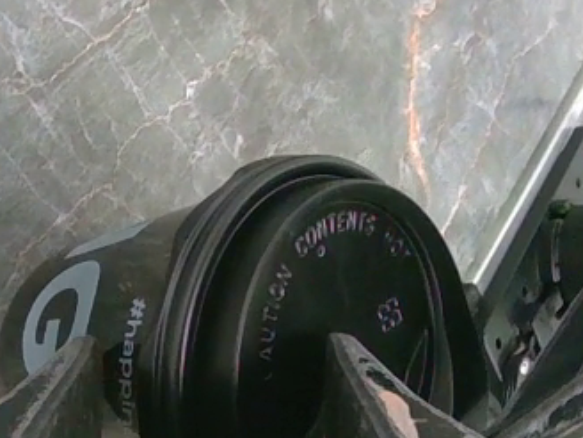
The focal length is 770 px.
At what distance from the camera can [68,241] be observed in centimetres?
21.9

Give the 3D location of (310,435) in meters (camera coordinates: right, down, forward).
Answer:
(0.003, 0.040, 0.141)

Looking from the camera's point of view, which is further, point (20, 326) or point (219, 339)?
point (20, 326)

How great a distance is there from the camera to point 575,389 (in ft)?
0.468

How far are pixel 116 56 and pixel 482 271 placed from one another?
9.38 inches

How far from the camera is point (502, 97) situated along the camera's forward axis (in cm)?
43.4

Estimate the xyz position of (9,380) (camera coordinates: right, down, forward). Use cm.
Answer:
(-7.4, 4.2, 19.3)

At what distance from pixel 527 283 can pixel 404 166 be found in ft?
0.368

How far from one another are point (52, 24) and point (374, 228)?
12.2 centimetres

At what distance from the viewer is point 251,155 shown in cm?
28.0

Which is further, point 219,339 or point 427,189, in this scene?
point 427,189

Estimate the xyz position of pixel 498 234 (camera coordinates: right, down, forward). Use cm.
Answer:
(10.9, 0.9, 42.2)

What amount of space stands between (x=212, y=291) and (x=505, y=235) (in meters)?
0.317

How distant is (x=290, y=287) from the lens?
141mm

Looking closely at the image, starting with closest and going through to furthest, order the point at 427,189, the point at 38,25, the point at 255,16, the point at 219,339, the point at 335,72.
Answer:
the point at 219,339, the point at 38,25, the point at 255,16, the point at 335,72, the point at 427,189

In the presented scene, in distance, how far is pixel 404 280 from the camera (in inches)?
6.48

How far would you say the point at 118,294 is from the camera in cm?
15.0

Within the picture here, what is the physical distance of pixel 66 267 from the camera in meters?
0.182

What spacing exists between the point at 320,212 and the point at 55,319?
0.067m

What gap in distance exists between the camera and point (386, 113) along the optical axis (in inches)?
13.71

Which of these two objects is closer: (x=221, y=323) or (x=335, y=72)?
(x=221, y=323)

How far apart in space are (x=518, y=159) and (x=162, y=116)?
25.5 cm

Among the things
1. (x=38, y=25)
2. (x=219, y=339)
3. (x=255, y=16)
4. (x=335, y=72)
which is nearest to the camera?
(x=219, y=339)
